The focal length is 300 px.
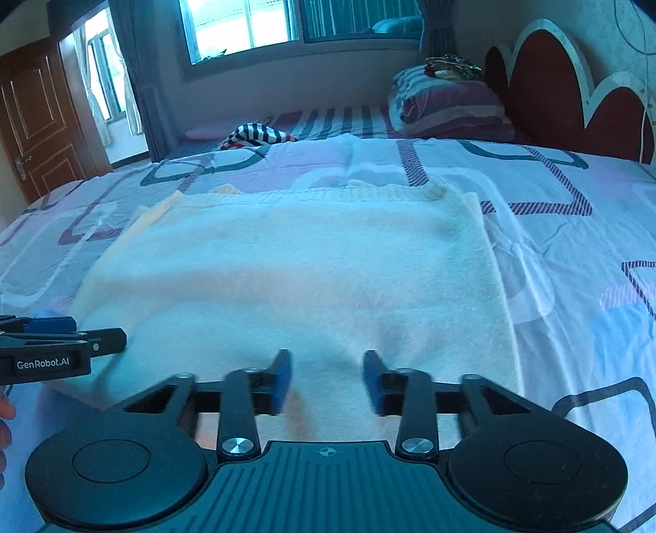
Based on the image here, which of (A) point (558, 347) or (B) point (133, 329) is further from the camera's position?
(B) point (133, 329)

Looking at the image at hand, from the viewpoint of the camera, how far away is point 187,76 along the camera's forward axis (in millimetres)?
1561

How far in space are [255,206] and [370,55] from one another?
173.5 centimetres

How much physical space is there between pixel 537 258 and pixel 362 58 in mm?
1808

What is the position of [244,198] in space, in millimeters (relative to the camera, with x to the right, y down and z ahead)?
(-93, -98, 333)

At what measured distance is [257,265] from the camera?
24.5 cm

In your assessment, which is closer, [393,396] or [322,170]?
[393,396]

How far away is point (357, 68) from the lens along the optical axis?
1.501m

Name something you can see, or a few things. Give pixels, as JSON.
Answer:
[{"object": "wooden door", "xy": [37, 119]}]

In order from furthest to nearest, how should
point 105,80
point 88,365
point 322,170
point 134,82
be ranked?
point 105,80, point 134,82, point 322,170, point 88,365

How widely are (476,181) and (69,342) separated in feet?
1.354

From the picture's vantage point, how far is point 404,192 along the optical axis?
30.2 cm

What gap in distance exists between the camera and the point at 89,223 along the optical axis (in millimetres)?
389

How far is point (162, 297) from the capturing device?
231mm

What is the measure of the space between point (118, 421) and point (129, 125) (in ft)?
14.203

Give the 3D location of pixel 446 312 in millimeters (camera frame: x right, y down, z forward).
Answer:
(78, 18, 188)

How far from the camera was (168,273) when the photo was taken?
0.827 ft

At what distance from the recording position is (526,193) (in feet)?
0.969
